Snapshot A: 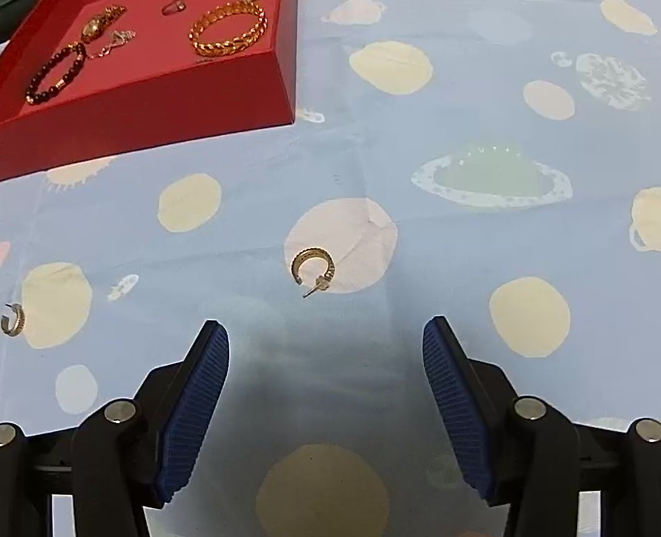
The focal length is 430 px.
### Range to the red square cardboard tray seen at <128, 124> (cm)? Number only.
20

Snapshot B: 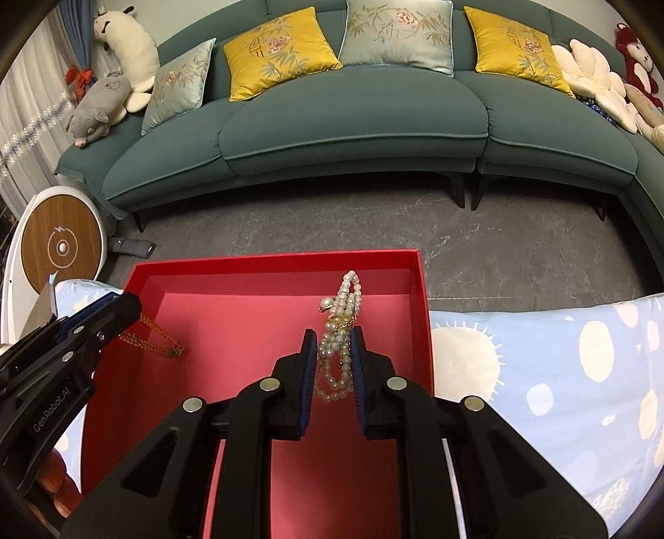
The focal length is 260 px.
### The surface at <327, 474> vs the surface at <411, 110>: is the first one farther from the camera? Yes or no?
No.

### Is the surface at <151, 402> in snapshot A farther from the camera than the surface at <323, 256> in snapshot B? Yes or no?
No.

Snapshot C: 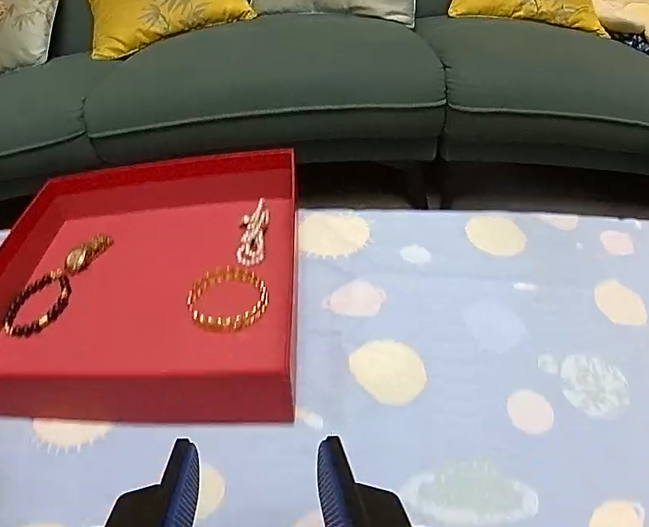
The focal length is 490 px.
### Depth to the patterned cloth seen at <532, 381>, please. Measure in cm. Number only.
27

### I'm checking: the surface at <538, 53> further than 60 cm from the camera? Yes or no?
Yes.

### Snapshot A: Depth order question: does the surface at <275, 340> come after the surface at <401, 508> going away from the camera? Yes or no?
Yes.

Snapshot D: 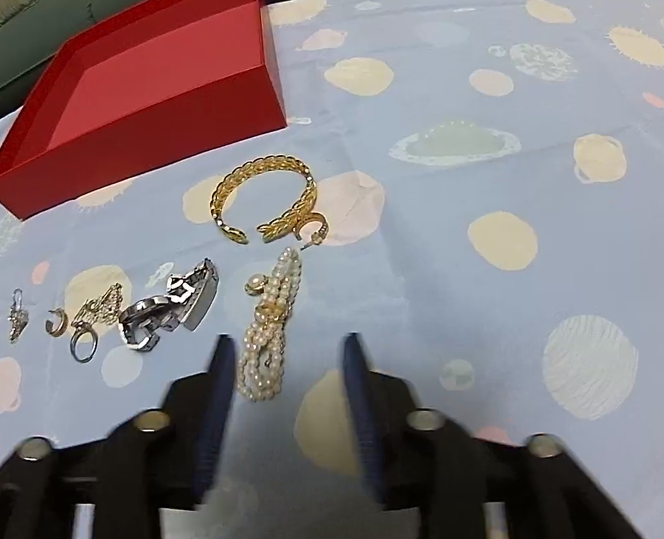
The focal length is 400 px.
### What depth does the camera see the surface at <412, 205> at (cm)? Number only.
20

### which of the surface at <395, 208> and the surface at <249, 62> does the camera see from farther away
surface at <249, 62>

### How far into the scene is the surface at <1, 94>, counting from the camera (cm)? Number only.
75

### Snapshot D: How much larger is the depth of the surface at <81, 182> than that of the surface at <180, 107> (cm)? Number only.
3

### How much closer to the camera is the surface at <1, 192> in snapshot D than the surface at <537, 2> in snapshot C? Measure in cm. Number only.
78

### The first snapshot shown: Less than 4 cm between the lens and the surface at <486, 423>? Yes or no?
No.

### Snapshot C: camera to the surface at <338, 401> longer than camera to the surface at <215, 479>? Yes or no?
Yes.

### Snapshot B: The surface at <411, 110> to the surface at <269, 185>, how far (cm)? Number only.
68

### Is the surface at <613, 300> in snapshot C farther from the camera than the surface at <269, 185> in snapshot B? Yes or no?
No.

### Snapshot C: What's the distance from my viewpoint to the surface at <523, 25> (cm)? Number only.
98

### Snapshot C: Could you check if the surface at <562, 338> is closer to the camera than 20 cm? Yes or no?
No.

